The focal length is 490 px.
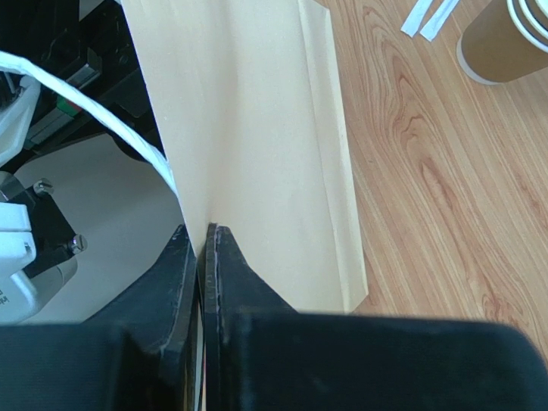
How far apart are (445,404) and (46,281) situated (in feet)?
0.414

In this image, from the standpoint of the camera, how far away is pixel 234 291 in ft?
0.305

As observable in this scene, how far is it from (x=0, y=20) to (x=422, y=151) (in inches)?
15.42

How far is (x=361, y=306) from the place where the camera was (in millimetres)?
432

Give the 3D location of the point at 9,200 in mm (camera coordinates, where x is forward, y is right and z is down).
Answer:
(123, -71, -1)

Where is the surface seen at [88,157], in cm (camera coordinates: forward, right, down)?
(39.5, -15.8, -4.1)

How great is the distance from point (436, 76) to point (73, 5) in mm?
394

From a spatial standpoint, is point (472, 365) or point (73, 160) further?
point (73, 160)

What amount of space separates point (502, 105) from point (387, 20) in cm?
13.5

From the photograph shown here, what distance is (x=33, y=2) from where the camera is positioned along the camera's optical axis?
15.8cm

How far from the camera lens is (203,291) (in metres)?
0.096

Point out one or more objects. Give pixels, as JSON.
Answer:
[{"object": "paper bag", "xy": [257, 113]}]

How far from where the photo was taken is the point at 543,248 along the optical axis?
0.480 m

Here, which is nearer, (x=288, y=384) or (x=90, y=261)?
(x=288, y=384)

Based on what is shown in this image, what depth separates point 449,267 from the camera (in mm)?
457

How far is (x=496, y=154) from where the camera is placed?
48.4cm

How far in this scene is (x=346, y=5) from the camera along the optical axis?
1.556ft
